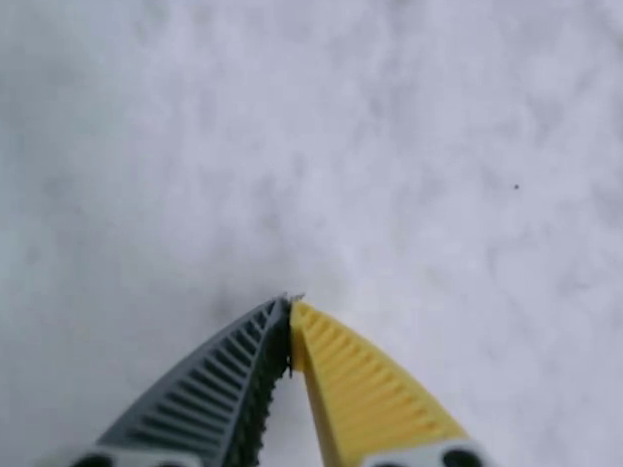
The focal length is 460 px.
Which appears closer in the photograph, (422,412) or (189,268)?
(422,412)

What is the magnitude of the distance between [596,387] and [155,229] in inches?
4.87

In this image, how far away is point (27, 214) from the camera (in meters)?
0.12

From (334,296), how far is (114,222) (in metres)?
0.06

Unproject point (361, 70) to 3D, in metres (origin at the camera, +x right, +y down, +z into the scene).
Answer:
(0.013, -0.041, 0.114)

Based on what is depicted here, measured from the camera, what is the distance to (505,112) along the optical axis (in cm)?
11.3

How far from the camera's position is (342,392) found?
9.4 cm

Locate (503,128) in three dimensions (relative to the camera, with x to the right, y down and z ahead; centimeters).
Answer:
(4.8, -2.6, 11.4)

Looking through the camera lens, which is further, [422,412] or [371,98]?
[371,98]

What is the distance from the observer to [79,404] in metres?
0.13

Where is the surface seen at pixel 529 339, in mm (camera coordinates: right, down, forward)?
(57, 28, 122)

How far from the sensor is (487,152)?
0.378ft

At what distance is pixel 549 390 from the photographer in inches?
4.84

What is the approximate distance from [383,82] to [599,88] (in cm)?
5.1

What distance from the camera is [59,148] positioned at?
12.1 cm

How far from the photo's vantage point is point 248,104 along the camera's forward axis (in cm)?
11.7

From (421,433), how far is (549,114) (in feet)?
0.27

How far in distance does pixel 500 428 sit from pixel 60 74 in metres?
0.15

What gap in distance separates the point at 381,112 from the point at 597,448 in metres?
0.11

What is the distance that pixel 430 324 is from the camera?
0.12 m

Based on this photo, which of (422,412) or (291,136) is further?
(291,136)
